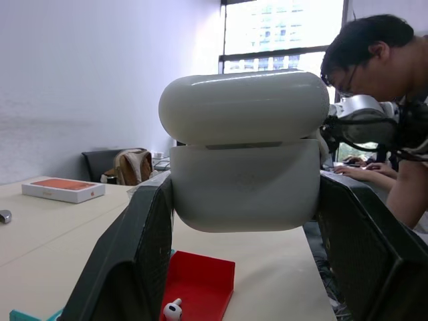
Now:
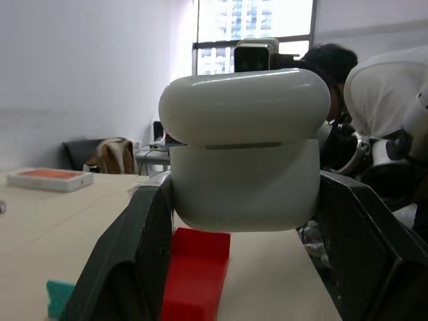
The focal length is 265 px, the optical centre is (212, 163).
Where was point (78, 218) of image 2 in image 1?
[78, 232]
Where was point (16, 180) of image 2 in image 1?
[28, 190]
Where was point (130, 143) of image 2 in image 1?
[149, 154]
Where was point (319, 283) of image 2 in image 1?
out of view
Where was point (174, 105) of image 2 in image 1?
on the gripper
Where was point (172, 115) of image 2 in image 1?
on the gripper
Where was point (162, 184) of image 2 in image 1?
on the gripper
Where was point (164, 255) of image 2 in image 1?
on the gripper
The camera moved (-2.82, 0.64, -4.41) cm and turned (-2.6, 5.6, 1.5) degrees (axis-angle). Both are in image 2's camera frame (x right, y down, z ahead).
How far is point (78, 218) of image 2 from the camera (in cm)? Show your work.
Same point in image 1: (78, 232)
Lens distortion: small
Corrected for the turn = (78, 232) rotated by (2.6, -5.6, -1.5) degrees = (47, 227)
Shift in x = 47 - 78 = -31 px
Pixels from centre = 47 - 212 = -165 px
Depth = (focal length * move right - pixels from centre * move ahead) / shift = (265 * (-2.82) - (-165) * (-4.41)) / (-31) = (-747.3 - 727.65) / (-31) = -1474.95 / (-31) = 47.6 cm
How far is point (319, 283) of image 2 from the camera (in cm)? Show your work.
Same point in image 1: out of view, so can't triangulate
Depth by eye ≈ 30.9 cm
